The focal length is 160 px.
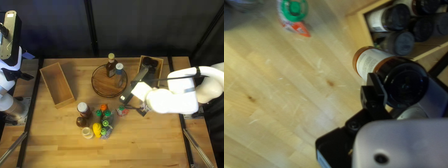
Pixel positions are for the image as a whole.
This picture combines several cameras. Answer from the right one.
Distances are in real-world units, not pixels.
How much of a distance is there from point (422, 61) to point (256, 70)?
0.435 meters

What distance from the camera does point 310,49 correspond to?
0.355 metres

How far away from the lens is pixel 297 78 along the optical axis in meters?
0.362

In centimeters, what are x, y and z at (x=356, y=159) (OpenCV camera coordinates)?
(1.0, 3.6, 7.8)

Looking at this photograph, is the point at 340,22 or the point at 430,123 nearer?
the point at 430,123

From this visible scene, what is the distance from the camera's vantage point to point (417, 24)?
0.955 ft

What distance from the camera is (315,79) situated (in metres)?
0.377

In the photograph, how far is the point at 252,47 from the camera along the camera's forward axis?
317 mm

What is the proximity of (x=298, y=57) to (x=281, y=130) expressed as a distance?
17.5cm

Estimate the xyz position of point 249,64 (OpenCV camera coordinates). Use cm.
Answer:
(-17.2, -3.9, 32.2)

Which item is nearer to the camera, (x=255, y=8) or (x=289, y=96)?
(x=255, y=8)

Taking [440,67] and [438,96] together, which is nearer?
[438,96]

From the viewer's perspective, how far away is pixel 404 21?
0.280 meters

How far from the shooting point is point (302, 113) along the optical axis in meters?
0.388

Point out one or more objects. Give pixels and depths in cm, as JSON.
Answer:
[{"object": "jar box", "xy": [359, 26], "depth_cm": 32.6}]

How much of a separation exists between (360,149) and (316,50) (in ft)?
0.999

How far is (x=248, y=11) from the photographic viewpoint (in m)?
0.299

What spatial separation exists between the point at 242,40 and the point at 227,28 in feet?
0.099
